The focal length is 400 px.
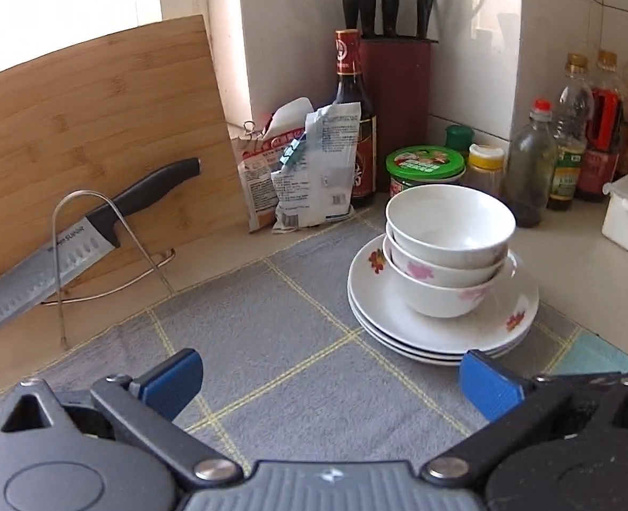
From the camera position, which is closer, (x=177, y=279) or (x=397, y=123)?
(x=177, y=279)

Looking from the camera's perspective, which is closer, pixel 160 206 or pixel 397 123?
pixel 160 206

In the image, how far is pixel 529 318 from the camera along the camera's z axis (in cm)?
29.6

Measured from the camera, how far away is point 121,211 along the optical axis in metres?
0.358

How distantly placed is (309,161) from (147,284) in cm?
24.3

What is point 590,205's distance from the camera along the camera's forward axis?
532 millimetres

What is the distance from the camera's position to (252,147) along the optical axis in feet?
1.622

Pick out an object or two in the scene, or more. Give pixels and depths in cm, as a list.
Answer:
- grey cloth [283,327]: 37.2 cm

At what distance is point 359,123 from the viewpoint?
47.5 centimetres

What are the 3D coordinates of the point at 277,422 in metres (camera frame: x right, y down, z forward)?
(-0.029, 0.129, 0.289)

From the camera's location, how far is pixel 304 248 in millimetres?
476

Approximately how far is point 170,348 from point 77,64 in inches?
12.17

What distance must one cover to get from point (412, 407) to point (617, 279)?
0.326 meters

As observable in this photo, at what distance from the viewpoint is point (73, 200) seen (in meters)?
0.343

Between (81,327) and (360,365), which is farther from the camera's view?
(81,327)

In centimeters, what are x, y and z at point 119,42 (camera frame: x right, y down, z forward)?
(-20.9, -22.6, 34.1)

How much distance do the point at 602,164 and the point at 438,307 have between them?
43.7 centimetres

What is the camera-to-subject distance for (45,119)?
0.321 metres
